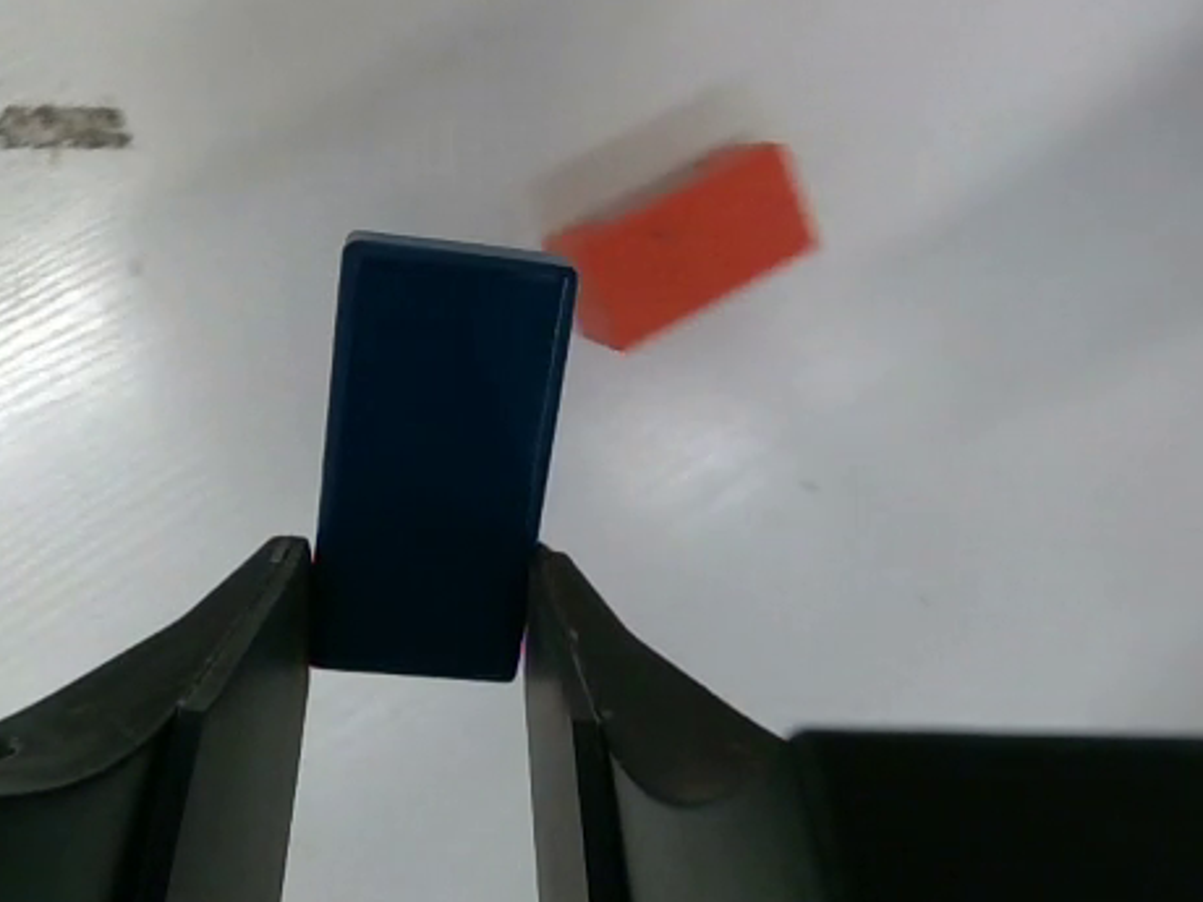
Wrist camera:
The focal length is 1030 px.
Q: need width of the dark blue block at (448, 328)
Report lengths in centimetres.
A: 3.0 cm.
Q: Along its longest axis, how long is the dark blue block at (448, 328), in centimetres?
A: 6.0 cm.
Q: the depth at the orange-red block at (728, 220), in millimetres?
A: 255 mm.
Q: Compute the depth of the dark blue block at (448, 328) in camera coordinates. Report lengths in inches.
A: 5.2 in.
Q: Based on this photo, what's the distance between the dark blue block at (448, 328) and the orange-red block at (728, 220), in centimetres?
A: 14.7 cm.
